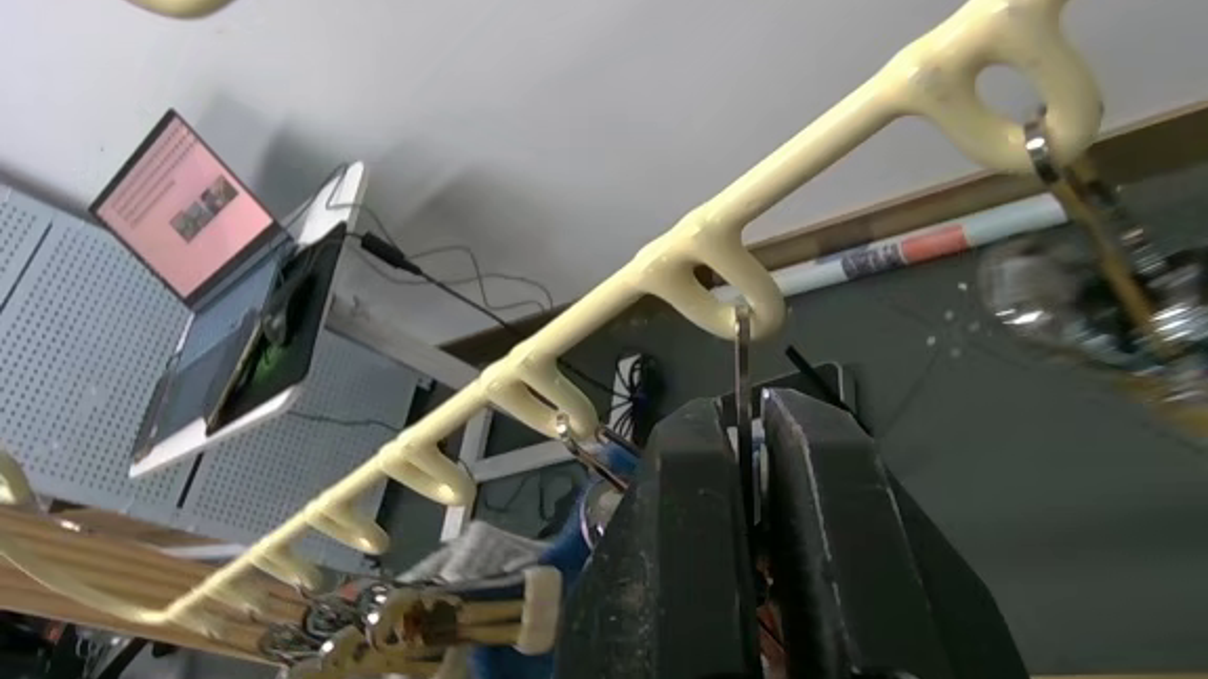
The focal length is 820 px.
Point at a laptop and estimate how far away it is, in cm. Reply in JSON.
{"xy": [211, 272], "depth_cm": 130.2}
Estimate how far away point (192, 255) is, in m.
1.296
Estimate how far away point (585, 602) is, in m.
0.067
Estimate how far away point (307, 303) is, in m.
1.055
